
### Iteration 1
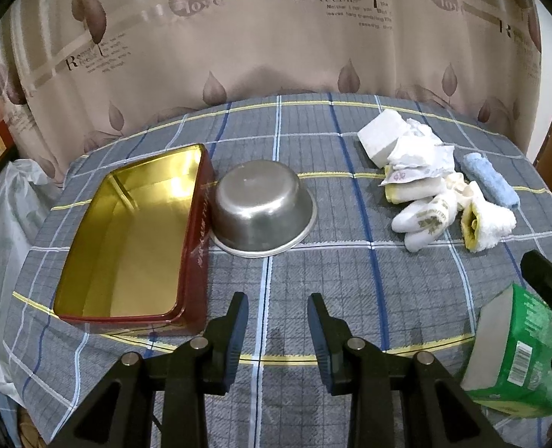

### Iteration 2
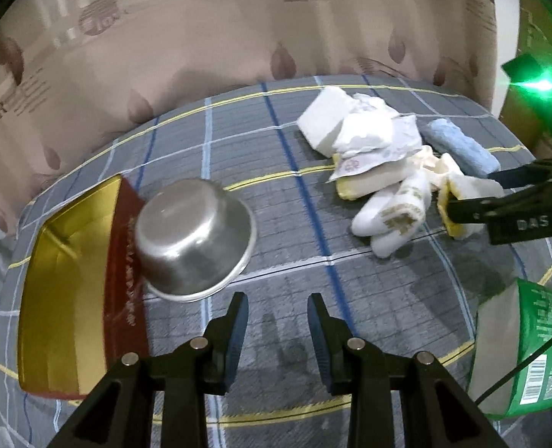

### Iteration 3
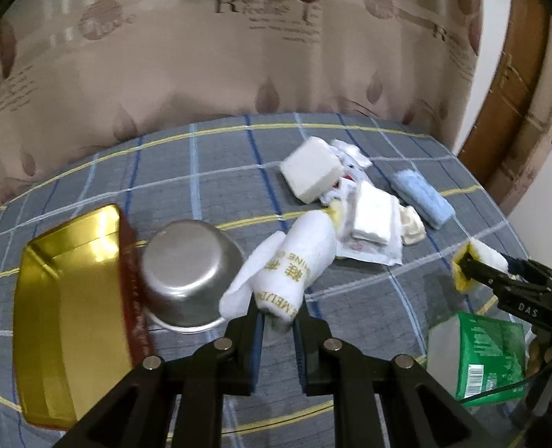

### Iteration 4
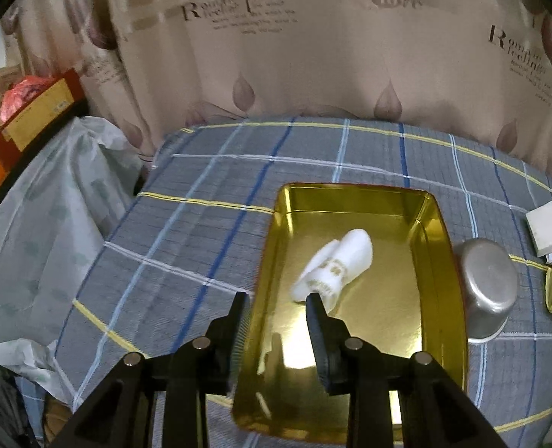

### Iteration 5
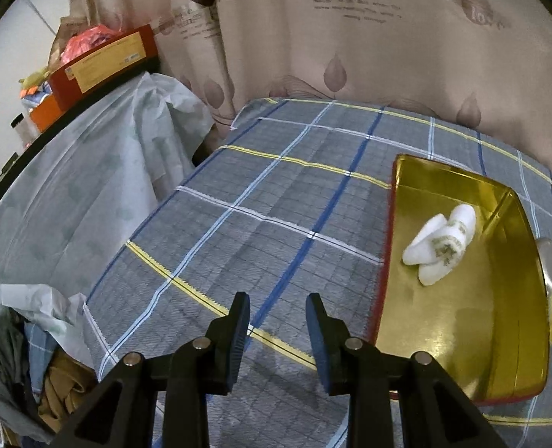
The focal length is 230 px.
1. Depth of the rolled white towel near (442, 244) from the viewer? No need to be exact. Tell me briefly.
Approximately 6 inches.
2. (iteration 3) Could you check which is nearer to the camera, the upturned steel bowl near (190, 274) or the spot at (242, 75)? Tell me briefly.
That would be the upturned steel bowl near (190, 274).
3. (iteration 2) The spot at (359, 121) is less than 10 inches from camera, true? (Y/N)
Y
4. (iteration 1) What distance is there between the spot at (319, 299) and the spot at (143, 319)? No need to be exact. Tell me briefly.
About 5 inches apart.
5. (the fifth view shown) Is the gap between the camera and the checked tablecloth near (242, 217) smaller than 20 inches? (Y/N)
Y
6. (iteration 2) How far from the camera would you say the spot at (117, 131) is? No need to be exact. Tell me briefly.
It's about 15 inches away.
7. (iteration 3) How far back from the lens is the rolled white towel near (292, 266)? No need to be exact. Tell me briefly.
About 4 inches from the camera.
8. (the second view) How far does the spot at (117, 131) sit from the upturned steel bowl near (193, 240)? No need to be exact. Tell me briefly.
16 inches
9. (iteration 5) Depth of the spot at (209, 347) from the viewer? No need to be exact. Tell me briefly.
About 3 inches from the camera.
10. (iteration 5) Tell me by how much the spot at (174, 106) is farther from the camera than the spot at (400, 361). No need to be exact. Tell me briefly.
About 22 inches.
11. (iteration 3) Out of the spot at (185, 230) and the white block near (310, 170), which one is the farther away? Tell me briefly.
The white block near (310, 170) sits farther back.
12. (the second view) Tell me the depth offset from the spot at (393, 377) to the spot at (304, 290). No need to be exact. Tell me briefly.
The spot at (304, 290) sits 4 inches further back.
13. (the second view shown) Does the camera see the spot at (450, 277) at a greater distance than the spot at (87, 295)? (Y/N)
N
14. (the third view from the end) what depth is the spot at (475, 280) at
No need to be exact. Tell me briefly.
Close to 7 inches.
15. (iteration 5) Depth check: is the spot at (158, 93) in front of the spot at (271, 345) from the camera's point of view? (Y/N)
N
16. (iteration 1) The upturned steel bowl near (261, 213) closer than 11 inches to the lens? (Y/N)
Y
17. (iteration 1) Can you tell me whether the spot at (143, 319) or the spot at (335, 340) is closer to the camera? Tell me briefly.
It's the spot at (335, 340).
